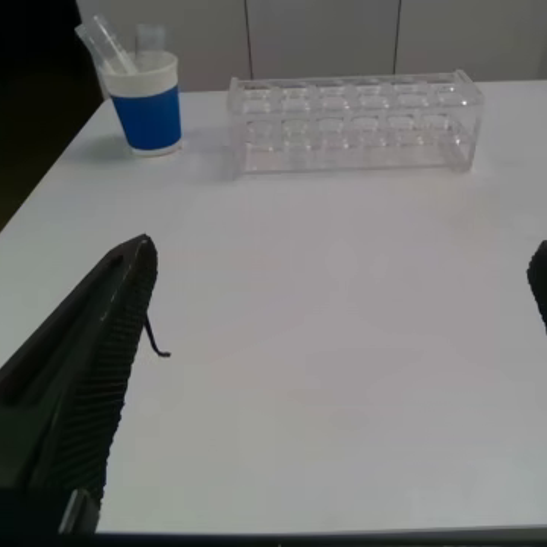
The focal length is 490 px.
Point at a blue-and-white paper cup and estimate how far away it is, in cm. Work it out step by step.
Position in the image: (142, 91)
Endpoints: (119, 118), (178, 93)
Apparent size = sqrt((178 - 119)**2 + (118 - 93)**2) = 64 px
True size ~ 6.6 cm
Distance = focal length * true size / apparent size = 490 * 6.6 / 64 = 50.5 cm
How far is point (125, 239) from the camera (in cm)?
41.7
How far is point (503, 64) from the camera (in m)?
1.158
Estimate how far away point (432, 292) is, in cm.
35.5
